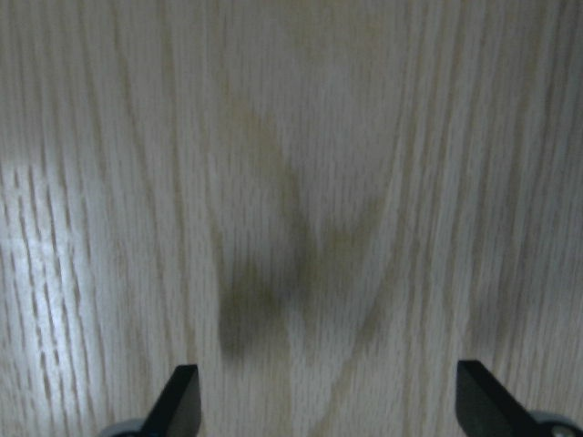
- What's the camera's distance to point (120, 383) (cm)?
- 18.1 cm
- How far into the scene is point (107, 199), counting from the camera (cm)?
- 16.5 cm
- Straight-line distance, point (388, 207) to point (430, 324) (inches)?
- 2.2 in
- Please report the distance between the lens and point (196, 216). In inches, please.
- 6.6 in
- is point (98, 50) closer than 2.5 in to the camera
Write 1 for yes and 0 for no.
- 0
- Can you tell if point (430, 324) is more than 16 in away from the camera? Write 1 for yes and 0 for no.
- 0
